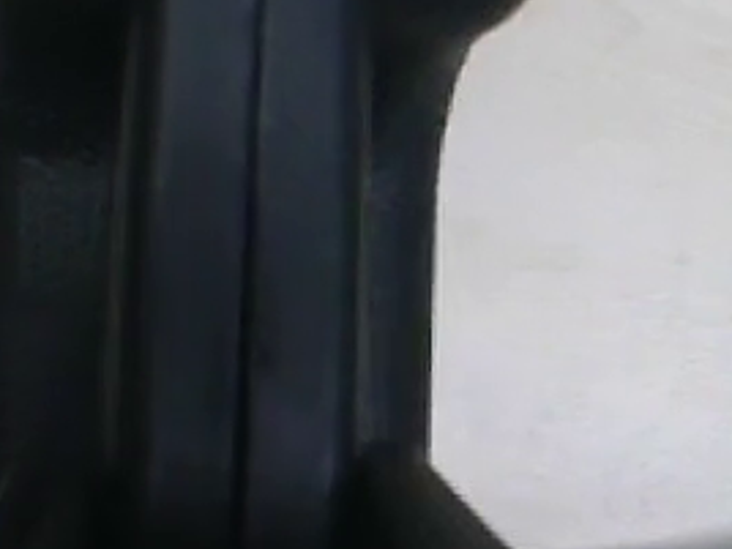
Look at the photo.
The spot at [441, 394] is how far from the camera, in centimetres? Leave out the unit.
34.1

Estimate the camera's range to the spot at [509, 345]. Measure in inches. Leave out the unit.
13.6

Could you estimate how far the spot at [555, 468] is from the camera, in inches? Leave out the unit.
13.7

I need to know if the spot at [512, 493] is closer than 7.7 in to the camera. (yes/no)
No

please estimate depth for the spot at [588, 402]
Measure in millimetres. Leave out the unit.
351

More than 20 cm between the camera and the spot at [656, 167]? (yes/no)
Yes

